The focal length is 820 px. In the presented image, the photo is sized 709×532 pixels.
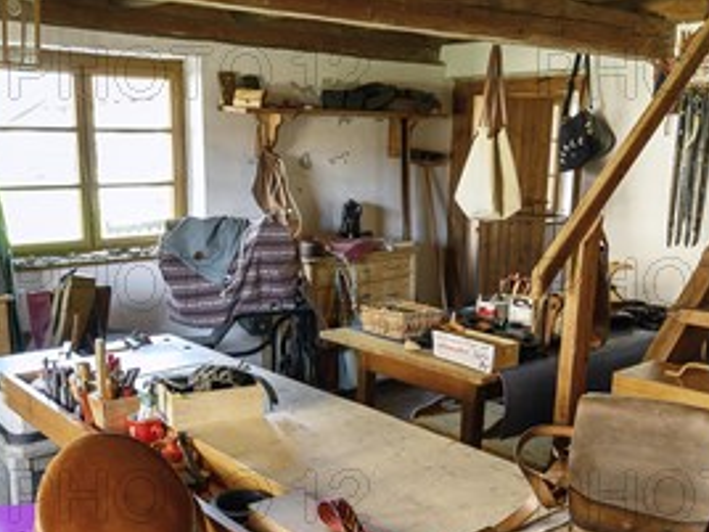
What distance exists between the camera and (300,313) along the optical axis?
4464mm

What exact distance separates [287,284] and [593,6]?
7.22ft

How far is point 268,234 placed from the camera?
4144 millimetres

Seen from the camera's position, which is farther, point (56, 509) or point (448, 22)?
point (448, 22)

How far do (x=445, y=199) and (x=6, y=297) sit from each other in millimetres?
3730

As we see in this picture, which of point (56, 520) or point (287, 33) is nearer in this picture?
point (56, 520)

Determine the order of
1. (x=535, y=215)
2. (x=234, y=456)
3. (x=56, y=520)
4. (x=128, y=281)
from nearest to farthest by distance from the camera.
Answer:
(x=56, y=520)
(x=234, y=456)
(x=128, y=281)
(x=535, y=215)

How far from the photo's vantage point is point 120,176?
506 cm

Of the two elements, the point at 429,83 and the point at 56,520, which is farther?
the point at 429,83

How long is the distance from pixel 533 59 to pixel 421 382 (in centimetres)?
344

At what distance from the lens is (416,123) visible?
661cm

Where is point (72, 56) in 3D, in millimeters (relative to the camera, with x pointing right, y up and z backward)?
(-1627, 1189, -4709)

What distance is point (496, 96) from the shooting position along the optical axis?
411cm

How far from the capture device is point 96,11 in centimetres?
452

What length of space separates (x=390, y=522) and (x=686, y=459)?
0.50 m

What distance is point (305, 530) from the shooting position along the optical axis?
1.34 m

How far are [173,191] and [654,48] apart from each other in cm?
295

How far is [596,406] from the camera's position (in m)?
1.48

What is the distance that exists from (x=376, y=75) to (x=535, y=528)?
204 inches

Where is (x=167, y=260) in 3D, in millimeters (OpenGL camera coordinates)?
(-977, 22, -4210)

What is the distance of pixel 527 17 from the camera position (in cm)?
415

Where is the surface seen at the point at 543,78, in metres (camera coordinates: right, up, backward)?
(1.29, 1.28, -6.08)

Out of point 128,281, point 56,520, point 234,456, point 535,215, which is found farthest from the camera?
point 535,215
